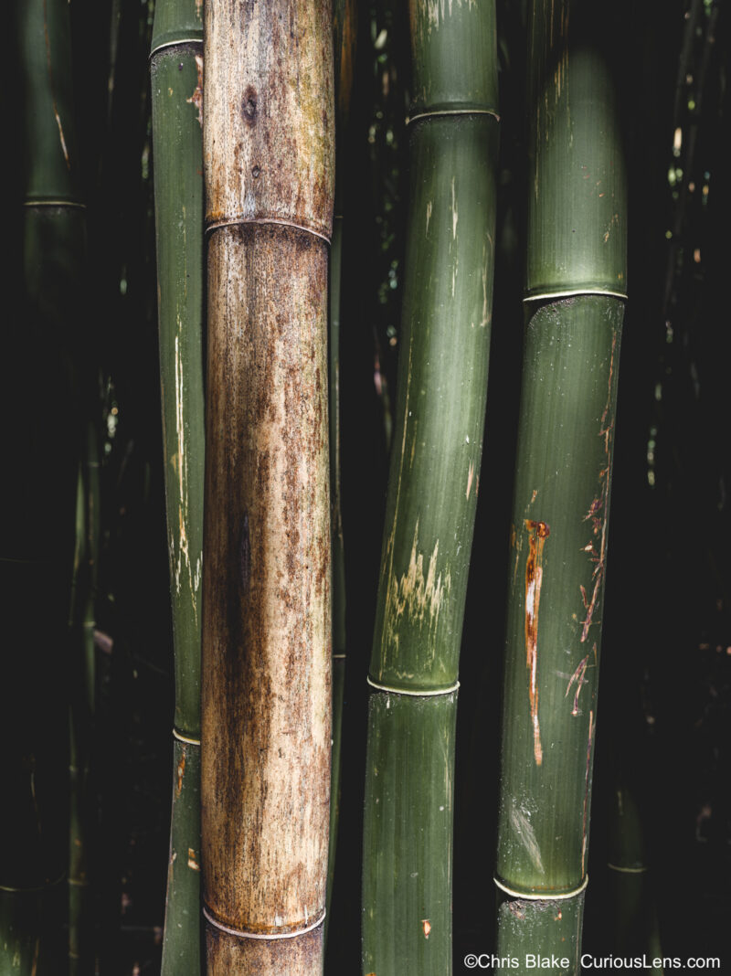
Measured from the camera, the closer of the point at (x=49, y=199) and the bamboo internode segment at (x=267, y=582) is the bamboo internode segment at (x=267, y=582).
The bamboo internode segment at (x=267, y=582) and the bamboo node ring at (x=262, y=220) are 183 millimeters apart.
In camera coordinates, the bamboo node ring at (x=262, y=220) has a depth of 588 millimeters.
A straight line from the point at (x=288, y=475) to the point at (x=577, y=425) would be 166 millimeters long.
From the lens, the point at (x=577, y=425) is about 642 millimeters away.
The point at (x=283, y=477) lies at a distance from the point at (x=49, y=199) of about 285 millimeters.
